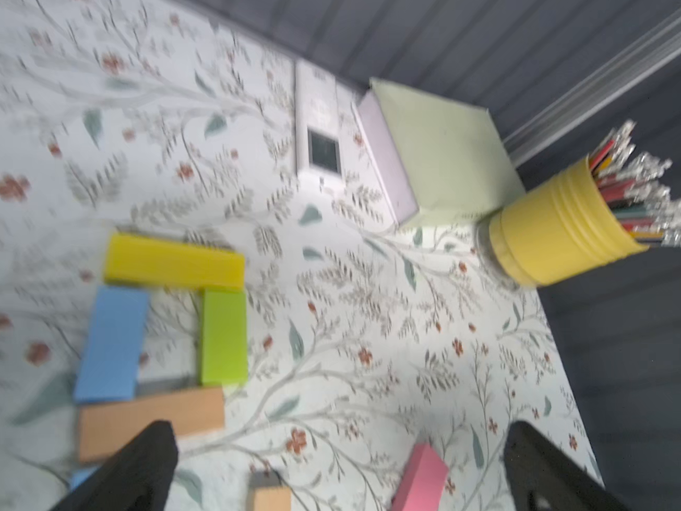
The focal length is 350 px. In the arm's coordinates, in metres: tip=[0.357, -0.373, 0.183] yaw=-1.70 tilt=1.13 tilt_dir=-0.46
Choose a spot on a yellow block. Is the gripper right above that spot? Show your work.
Yellow block: pixel (142, 260)
Going straight down, the gripper lands at: (180, 458)
Error right in the image ≈ -0.052 m
Error up in the image ≈ 0.105 m
Image right, in the arm's axes = (cos(yaw), sin(yaw)) = (cos(-1.70), sin(-1.70)) = (-0.129, -0.992)
Image up, in the arm's axes = (-sin(yaw), cos(yaw)) = (0.992, -0.129)
Move = error right × image right + error up × image up = -0.052 × (-0.129, -0.992) + 0.105 × (0.992, -0.129) = (0.111, 0.038) m
Goal = tip + move = (0.357, -0.373) + (0.111, 0.038) = (0.468, -0.335) m
Length of the move = √(0.111² + 0.038²) = 0.117 m
Lined up (within 0.02 m)? 0.117 ≥ 0.02, so no
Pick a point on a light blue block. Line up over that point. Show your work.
Light blue block: pixel (107, 377)
Going straight down, the gripper lands at: (180, 458)
Error right in the image ≈ -0.051 m
Error up in the image ≈ 0.035 m
Image right, in the arm's axes = (cos(yaw), sin(yaw)) = (cos(-1.70), sin(-1.70)) = (-0.129, -0.992)
Image up, in the arm's axes = (-sin(yaw), cos(yaw)) = (0.992, -0.129)
Move = error right × image right + error up × image up = -0.051 × (-0.129, -0.992) + 0.035 × (0.992, -0.129) = (0.041, 0.046) m
Goal = tip + move = (0.357, -0.373) + (0.041, 0.046) = (0.398, -0.327) m
Length of the move = √(0.041² + 0.046²) = 0.062 m
Lined up before the move (within 0.02 m)? 0.062 ≥ 0.02, so no
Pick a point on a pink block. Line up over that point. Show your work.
Pink block: pixel (420, 490)
Going straight down, the gripper lands at: (180, 458)
Error right in the image ≈ 0.179 m
Error up in the image ≈ -0.018 m
Image right, in the arm's axes = (cos(yaw), sin(yaw)) = (cos(-1.70), sin(-1.70)) = (-0.129, -0.992)
Image up, in the arm's axes = (-sin(yaw), cos(yaw)) = (0.992, -0.129)
Move = error right × image right + error up × image up = 0.179 × (-0.129, -0.992) + (-0.018) × (0.992, -0.129) = (-0.041, -0.175) m
Goal = tip + move = (0.357, -0.373) + (-0.041, -0.175) = (0.316, -0.548) m
Length of the move = √((-0.041)² + (-0.175)²) = 0.180 m
Lined up before the move (within 0.02 m)? 0.180 ≥ 0.02, so no
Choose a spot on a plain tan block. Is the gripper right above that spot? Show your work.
Plain tan block: pixel (110, 425)
Going straight down, the gripper lands at: (180, 458)
Error right in the image ≈ -0.043 m
Error up in the image ≈ 0.013 m
Image right, in the arm's axes = (cos(yaw), sin(yaw)) = (cos(-1.70), sin(-1.70)) = (-0.129, -0.992)
Image up, in the arm's axes = (-sin(yaw), cos(yaw)) = (0.992, -0.129)
Move = error right × image right + error up × image up = -0.043 × (-0.129, -0.992) + 0.013 × (0.992, -0.129) = (0.018, 0.041) m
Goal = tip + move = (0.357, -0.373) + (0.018, 0.041) = (0.375, -0.332) m
Length of the move = √(0.018² + 0.041²) = 0.045 m
Lined up (within 0.02 m)? 0.045 ≥ 0.02, so no
